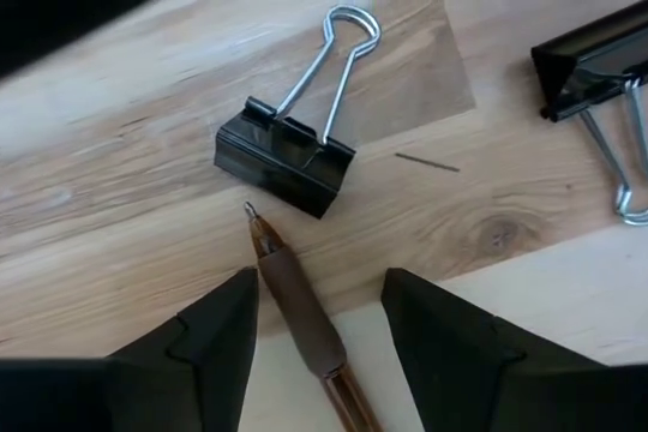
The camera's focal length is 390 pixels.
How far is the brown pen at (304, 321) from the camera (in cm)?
10.0
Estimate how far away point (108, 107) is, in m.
0.104
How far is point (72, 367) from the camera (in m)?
0.035
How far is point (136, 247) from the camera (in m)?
0.105
